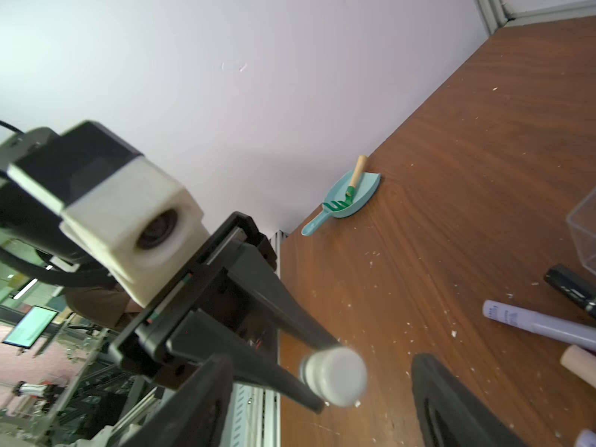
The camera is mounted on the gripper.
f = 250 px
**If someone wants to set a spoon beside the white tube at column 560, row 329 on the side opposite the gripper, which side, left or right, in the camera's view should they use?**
right

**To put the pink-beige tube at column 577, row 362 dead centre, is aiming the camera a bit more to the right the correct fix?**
yes

